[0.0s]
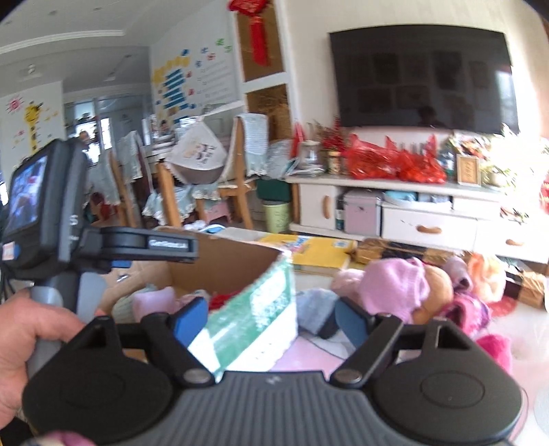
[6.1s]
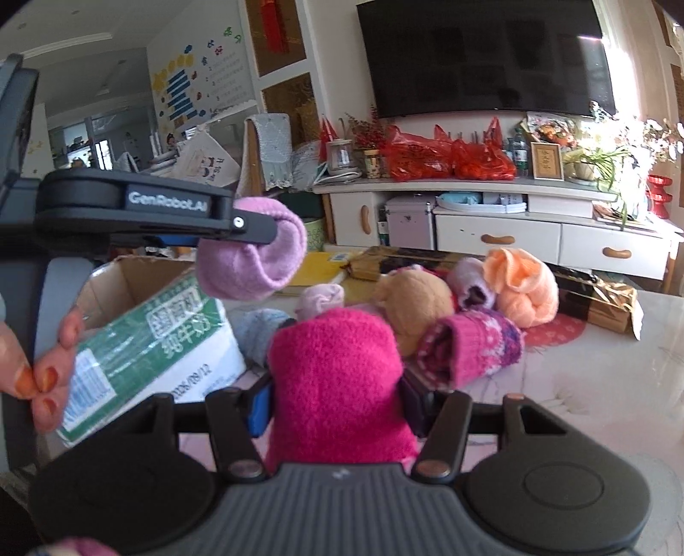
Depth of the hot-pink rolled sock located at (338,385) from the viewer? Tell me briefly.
That's 10.7 centimeters.

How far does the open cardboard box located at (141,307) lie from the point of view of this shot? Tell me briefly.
It's roughly 23.4 centimeters from the lens.

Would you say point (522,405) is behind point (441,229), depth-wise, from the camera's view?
Nope

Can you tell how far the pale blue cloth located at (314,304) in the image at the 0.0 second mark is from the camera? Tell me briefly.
Roughly 33.8 centimeters.

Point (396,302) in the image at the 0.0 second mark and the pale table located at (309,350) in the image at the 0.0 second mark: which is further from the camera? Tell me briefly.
The pale table located at (309,350) in the image at the 0.0 second mark is deeper.

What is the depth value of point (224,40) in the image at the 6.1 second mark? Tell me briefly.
Approximately 168.8 centimeters.

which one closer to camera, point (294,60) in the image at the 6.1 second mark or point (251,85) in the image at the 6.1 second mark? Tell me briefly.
Point (294,60) in the image at the 6.1 second mark is closer to the camera.

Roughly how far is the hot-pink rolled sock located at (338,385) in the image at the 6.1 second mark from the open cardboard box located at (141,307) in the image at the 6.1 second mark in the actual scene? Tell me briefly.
My estimate is 21.2 centimeters.

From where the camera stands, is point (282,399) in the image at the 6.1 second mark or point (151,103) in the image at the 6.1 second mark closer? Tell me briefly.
Point (282,399) in the image at the 6.1 second mark, by the look of it.

